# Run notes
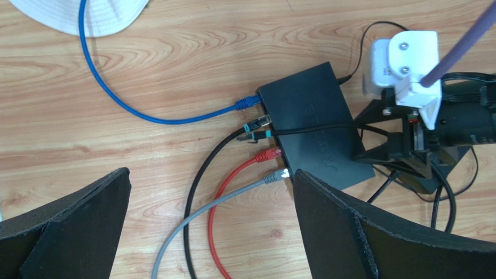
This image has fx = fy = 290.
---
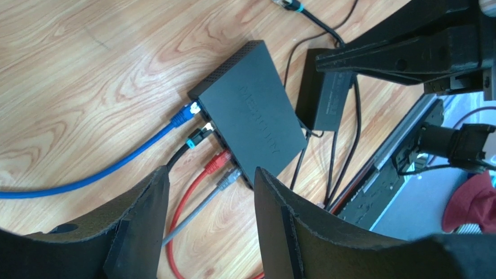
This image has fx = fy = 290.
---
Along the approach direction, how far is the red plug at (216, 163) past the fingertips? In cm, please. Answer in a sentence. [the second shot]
The red plug at (216, 163) is 11.0 cm ahead.

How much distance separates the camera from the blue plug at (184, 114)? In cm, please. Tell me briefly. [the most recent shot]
Maybe 29.2 cm.

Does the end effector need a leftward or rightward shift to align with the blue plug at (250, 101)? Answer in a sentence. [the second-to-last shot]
For the blue plug at (250, 101), it's right.

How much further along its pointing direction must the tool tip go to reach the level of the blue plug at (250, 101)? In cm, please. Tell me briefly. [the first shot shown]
19.5 cm in the pointing direction.

